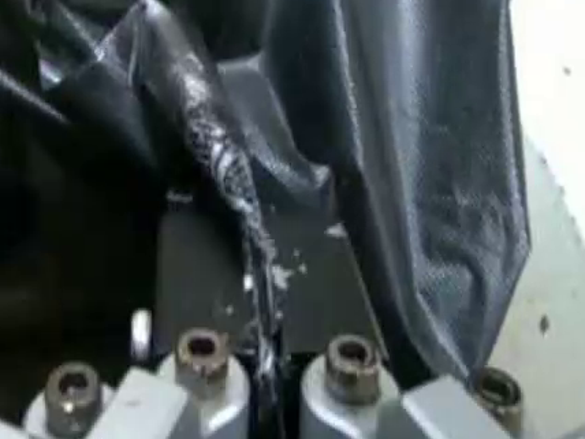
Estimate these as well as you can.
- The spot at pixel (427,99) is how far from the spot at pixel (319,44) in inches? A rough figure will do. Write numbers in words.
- one inch
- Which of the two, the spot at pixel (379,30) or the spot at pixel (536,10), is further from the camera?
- the spot at pixel (536,10)
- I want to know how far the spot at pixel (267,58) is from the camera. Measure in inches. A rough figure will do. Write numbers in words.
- six inches
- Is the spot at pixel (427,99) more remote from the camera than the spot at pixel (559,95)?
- no
